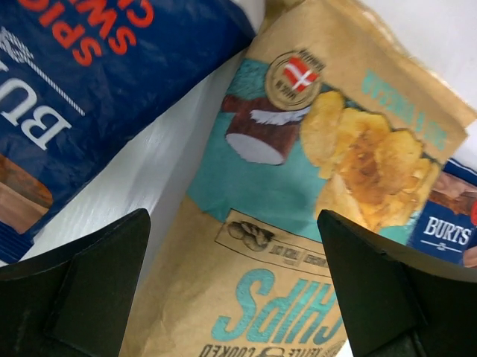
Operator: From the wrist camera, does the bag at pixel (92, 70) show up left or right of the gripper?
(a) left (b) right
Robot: (a)
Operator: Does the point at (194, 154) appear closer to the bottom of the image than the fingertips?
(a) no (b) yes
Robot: (a)
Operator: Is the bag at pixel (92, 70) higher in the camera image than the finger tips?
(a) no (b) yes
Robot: (b)
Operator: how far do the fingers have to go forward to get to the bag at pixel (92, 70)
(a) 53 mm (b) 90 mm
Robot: (a)
